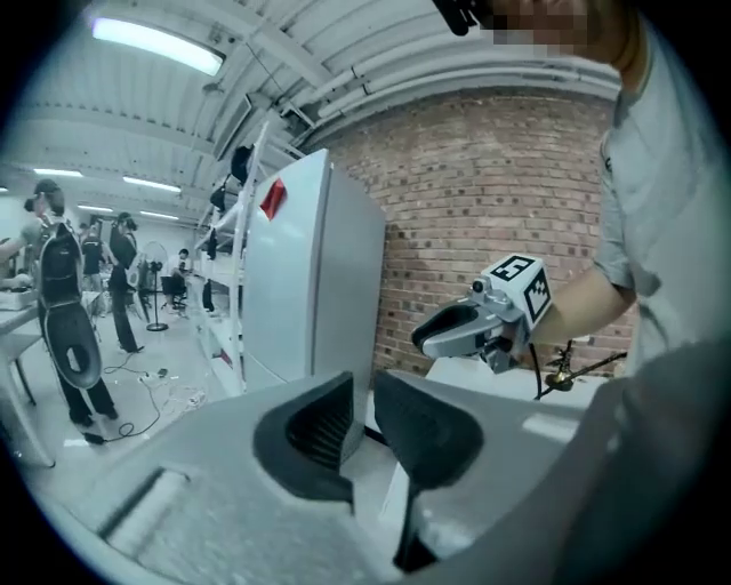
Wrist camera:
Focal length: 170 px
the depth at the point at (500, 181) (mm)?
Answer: 683 mm
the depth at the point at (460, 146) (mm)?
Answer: 778 mm
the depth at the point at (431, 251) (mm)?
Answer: 902 mm
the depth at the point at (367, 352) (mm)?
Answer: 928 mm
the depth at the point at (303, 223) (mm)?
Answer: 532 mm
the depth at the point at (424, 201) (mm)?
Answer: 916 mm
